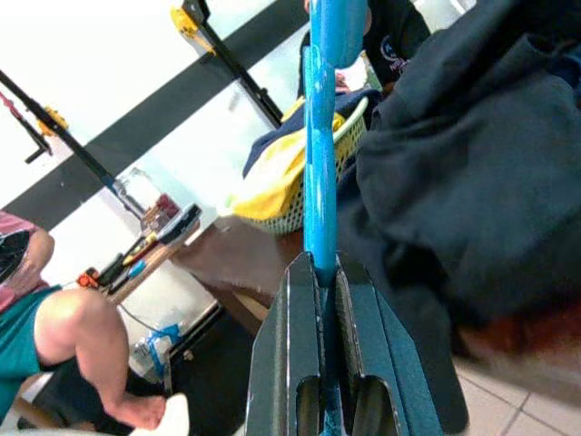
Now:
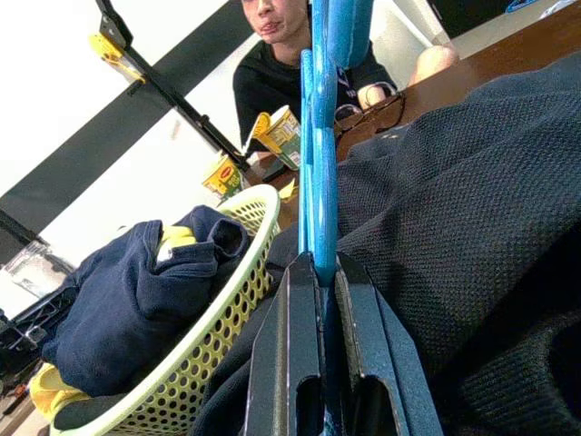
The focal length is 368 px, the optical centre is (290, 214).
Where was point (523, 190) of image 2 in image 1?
moved
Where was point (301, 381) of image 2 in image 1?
on the gripper
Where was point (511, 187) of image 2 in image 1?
moved
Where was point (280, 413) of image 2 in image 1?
on the gripper
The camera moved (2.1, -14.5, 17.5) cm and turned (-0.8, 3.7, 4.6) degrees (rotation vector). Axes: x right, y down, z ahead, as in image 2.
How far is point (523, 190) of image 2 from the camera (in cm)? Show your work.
In image 1: it moved, so can't triangulate
Depth by eye ≈ 9.1 cm
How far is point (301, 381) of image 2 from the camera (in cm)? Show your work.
In image 1: it moves with the camera, so can't triangulate
Depth by eye ≈ 6.4 cm
